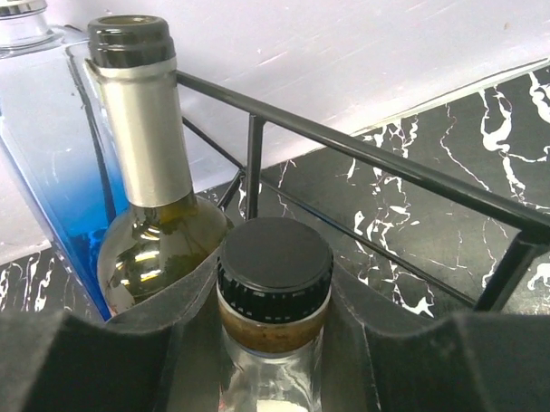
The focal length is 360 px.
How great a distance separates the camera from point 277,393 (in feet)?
0.333

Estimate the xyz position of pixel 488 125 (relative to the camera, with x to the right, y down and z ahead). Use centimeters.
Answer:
(16.3, -6.1, 26.8)

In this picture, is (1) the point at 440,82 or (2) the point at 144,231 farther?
(1) the point at 440,82

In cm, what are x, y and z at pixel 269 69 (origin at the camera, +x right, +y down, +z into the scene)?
(-0.4, -10.0, 25.9)

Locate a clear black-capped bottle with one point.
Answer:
(275, 262)

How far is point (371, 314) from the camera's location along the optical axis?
7.7 centimetres

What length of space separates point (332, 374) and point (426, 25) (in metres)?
0.236

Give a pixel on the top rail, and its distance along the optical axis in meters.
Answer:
(420, 174), 0.083 meters

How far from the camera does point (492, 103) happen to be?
0.270m

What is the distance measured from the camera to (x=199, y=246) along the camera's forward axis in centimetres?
16.1

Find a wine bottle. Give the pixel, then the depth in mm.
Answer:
(153,166), 142 mm

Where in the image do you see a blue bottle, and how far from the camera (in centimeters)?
(41, 148), 17.0 centimeters

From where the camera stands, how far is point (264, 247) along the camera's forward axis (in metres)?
0.087

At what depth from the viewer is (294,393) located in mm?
103

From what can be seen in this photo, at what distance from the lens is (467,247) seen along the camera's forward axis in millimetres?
253

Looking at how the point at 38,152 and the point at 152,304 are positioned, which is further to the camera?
the point at 38,152

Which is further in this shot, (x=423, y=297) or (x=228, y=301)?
(x=423, y=297)

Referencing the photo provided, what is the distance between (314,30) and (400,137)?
0.119 m

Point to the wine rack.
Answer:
[254,166]

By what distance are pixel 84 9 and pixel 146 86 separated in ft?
0.412

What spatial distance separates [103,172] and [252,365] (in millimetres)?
153

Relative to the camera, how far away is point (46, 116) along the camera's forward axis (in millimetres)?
167
